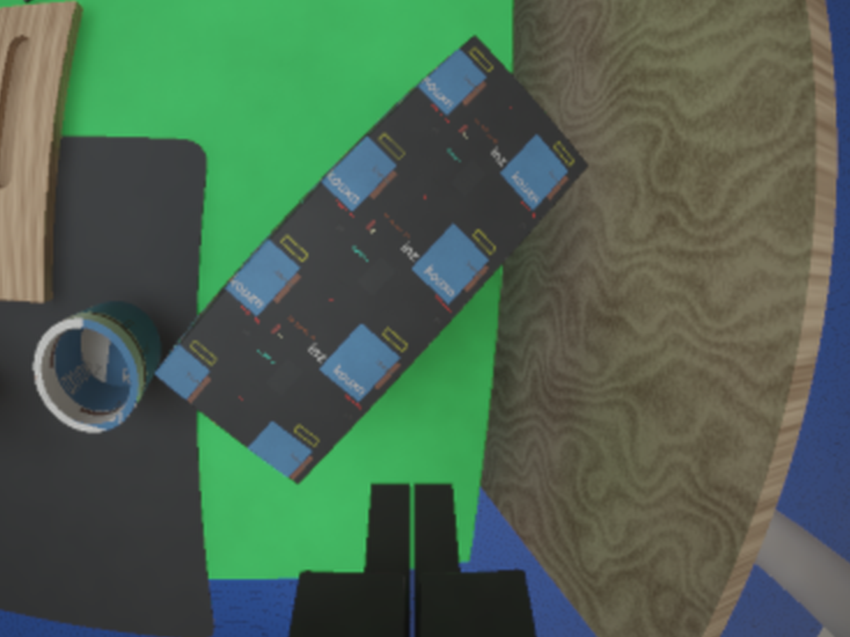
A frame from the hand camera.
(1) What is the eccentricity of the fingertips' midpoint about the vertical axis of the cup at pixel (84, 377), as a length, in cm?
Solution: 13.2 cm
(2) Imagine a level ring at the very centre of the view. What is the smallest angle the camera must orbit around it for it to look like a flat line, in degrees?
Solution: 70 degrees
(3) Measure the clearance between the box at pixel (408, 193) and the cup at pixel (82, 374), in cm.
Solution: 2.5 cm
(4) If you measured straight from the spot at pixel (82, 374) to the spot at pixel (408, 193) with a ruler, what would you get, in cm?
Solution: 22.1 cm
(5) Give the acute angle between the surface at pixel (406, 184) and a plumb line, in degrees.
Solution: 90 degrees
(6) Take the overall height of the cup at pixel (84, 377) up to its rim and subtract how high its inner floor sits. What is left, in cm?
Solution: 5.6 cm
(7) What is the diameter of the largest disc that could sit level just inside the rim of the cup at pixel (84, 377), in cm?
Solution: 5.1 cm
